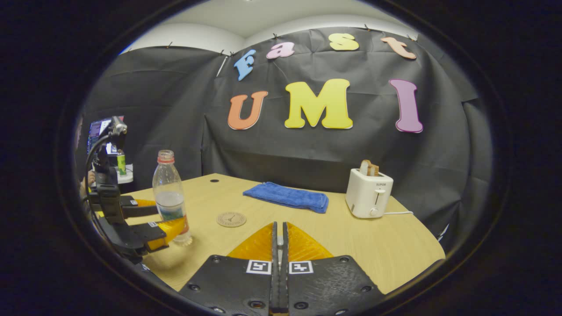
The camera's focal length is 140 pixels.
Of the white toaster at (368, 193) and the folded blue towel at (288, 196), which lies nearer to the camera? The closer one is the white toaster.
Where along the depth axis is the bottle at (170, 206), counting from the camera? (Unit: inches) The bottle at (170, 206) sits about 6.1 in away.
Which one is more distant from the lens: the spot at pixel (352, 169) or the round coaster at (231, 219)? The spot at pixel (352, 169) is further.
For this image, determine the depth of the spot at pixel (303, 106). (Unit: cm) That's 68.9 cm.
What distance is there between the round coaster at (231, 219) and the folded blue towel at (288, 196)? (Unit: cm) About 25.8 cm apart.
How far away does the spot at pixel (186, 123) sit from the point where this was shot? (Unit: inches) I'd say 37.4 in.
